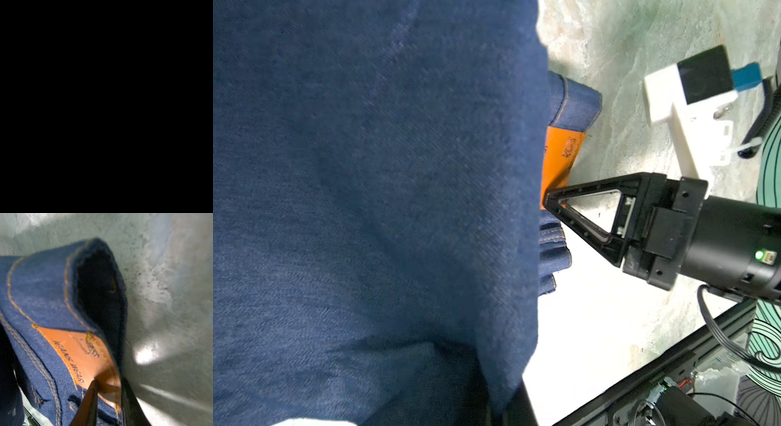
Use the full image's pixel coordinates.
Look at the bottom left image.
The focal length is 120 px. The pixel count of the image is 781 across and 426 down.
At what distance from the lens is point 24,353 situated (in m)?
0.120

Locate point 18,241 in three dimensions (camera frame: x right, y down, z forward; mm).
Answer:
(-95, -79, 130)

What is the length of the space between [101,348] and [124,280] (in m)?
0.039

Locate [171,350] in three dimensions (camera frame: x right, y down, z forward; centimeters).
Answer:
(3.6, 1.6, 6.5)

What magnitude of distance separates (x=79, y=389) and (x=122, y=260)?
0.106 m

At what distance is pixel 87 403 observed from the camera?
0.070 metres

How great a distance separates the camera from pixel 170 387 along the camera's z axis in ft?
0.237

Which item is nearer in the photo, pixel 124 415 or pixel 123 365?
pixel 124 415

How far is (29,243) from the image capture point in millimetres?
118

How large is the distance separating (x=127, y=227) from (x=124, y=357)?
7.5 cm

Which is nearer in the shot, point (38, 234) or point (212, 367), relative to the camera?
point (212, 367)

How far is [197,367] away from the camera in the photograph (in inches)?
2.34

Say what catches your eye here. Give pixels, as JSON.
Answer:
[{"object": "waistband", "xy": [38, 290]}]

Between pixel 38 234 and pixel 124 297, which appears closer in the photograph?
pixel 124 297

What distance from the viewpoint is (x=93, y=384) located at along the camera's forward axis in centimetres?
8.7

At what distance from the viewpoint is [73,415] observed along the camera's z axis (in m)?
0.132

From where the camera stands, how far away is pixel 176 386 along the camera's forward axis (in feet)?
0.228
